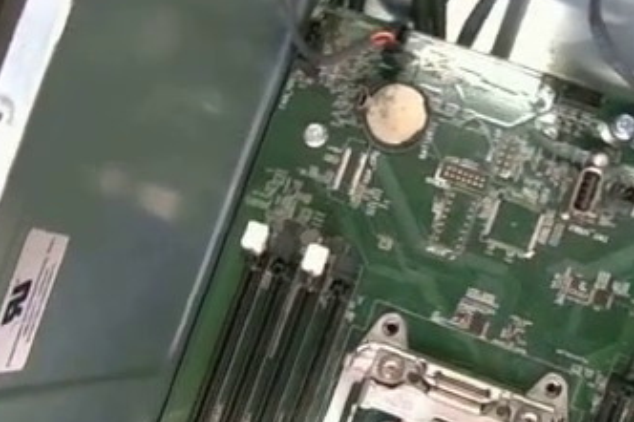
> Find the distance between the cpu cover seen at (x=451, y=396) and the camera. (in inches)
10 inches
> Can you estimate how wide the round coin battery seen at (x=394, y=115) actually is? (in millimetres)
22 millimetres
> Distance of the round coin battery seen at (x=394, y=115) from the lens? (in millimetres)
247 millimetres
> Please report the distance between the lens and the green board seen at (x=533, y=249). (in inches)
10 inches
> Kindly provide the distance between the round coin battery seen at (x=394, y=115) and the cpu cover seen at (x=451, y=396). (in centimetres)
9 centimetres
